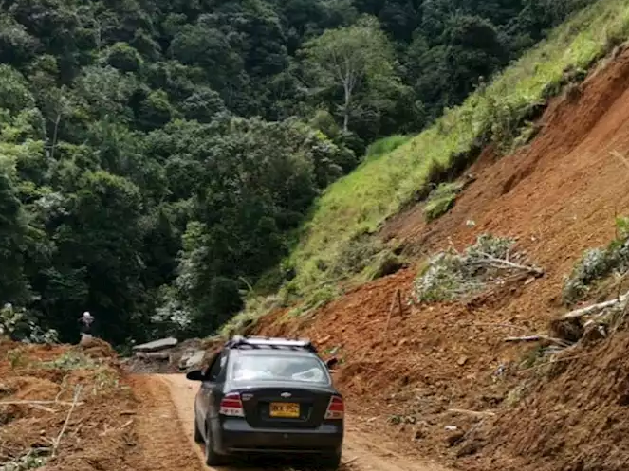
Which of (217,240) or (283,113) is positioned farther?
(283,113)

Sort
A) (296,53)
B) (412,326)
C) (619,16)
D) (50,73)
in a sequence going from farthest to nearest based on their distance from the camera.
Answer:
(296,53)
(50,73)
(619,16)
(412,326)

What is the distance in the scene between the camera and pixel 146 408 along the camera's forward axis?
15.9 meters

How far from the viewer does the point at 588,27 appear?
29.8 m

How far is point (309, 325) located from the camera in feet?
72.9

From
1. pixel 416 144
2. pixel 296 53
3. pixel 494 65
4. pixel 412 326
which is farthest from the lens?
pixel 296 53

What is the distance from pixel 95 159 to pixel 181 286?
1188 centimetres

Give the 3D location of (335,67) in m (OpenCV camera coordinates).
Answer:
(1.30, -9.85, 54.69)

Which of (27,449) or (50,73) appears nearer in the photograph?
(27,449)

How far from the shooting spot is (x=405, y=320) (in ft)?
56.8

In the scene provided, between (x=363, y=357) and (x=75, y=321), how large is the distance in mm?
31929

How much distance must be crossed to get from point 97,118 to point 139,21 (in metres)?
13.4

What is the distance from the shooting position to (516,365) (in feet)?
39.6

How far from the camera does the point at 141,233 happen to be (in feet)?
156

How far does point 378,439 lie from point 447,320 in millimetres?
3749

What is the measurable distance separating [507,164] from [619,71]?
353 cm

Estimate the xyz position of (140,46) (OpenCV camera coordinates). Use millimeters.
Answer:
(-11657, -12779, 64910)

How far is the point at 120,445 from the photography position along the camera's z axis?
1166 cm

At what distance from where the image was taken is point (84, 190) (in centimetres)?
4554

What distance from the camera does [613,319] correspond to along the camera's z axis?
9831mm

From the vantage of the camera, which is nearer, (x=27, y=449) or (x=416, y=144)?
(x=27, y=449)

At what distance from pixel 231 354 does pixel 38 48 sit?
51676mm

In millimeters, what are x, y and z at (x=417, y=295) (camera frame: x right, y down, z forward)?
(1992, 1149, 17459)
